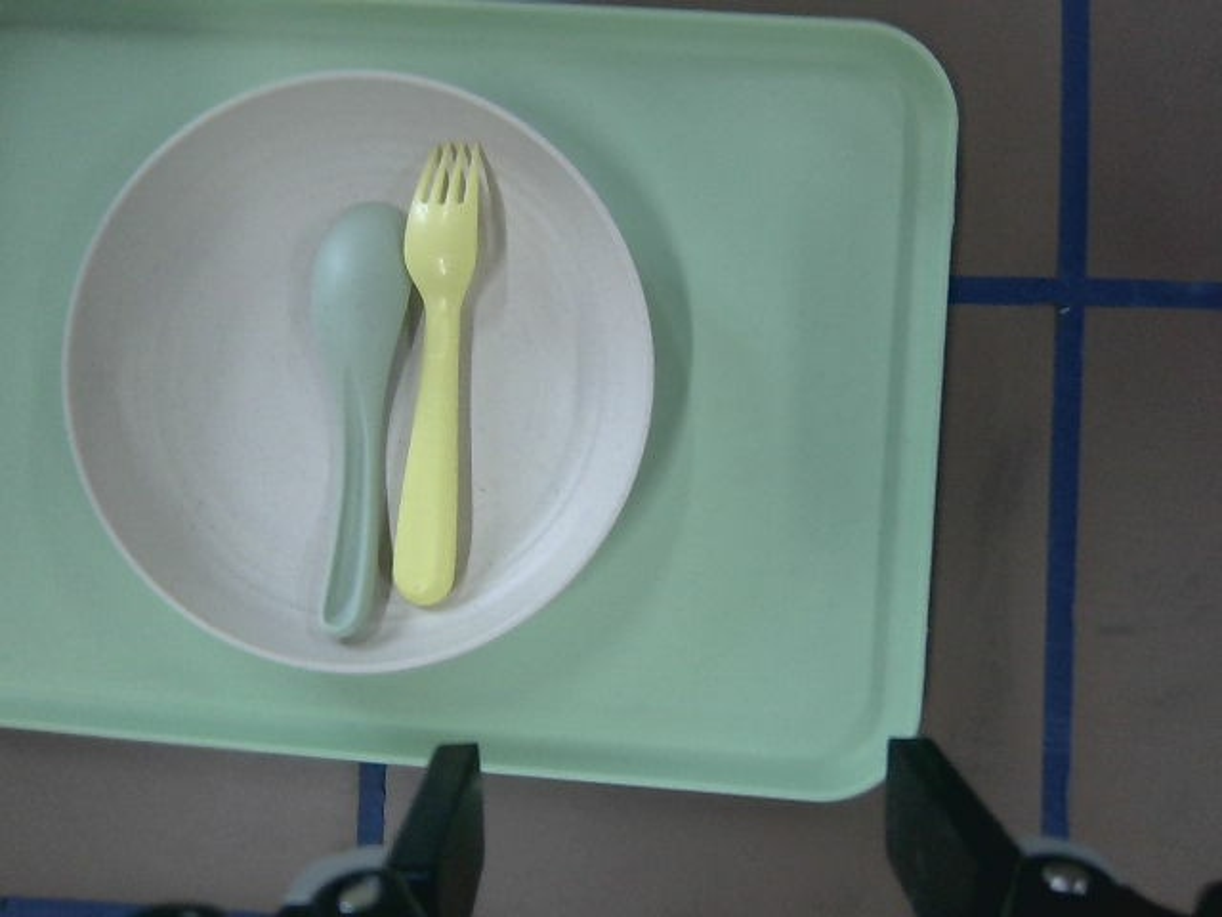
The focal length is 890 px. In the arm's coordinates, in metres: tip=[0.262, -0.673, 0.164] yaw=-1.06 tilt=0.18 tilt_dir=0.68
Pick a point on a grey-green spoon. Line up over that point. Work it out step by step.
Grey-green spoon: pixel (358, 297)
Where the gripper would land: (667, 654)
Offset right in the image ≈ -0.102 m
Offset up in the image ≈ 0.126 m
Image right, in the arm's axes = (cos(yaw), sin(yaw)) = (cos(-1.06), sin(-1.06)) = (0.489, -0.872)
Image up, in the arm's axes = (-sin(yaw), cos(yaw)) = (0.872, 0.489)
Move = offset right × image right + offset up × image up = -0.102 × (0.489, -0.872) + 0.126 × (0.872, 0.489) = (0.060, 0.151) m
Target = tip + move = (0.262, -0.673) + (0.060, 0.151) = (0.322, -0.522) m
Distance to move = √(0.060² + 0.151²) = 0.162 m
Lined up before the move (within 0.02 m)? 0.162 ≥ 0.02, so no
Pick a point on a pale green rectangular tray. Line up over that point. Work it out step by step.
Pale green rectangular tray: pixel (736, 648)
Where the gripper would land: (667, 654)
Offset right in the image ≈ 0.025 m
Offset up in the image ≈ 0.002 m
Image right, in the arm's axes = (cos(yaw), sin(yaw)) = (cos(-1.06), sin(-1.06)) = (0.489, -0.872)
Image up, in the arm's axes = (-sin(yaw), cos(yaw)) = (0.872, 0.489)
Move = offset right × image right + offset up × image up = 0.025 × (0.489, -0.872) + 0.002 × (0.872, 0.489) = (0.014, -0.021) m
Target = tip + move = (0.262, -0.673) + (0.014, -0.021) = (0.276, -0.694) m
Distance to move = √(0.014² + (-0.021)²) = 0.025 m
Lined up before the move (within 0.02 m)? 0.025 ≥ 0.02, so no
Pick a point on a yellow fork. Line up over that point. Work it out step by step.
Yellow fork: pixel (443, 218)
Where the gripper would land: (667, 654)
Offset right in the image ≈ -0.071 m
Offset up in the image ≈ 0.151 m
Image right, in the arm's axes = (cos(yaw), sin(yaw)) = (cos(-1.06), sin(-1.06)) = (0.489, -0.872)
Image up, in the arm's axes = (-sin(yaw), cos(yaw)) = (0.872, 0.489)
Move = offset right × image right + offset up × image up = -0.071 × (0.489, -0.872) + 0.151 × (0.872, 0.489) = (0.097, 0.136) m
Target = tip + move = (0.262, -0.673) + (0.097, 0.136) = (0.359, -0.537) m
Distance to move = √(0.097² + 0.136²) = 0.167 m
Lined up before the move (within 0.02 m)? 0.167 ≥ 0.02, so no
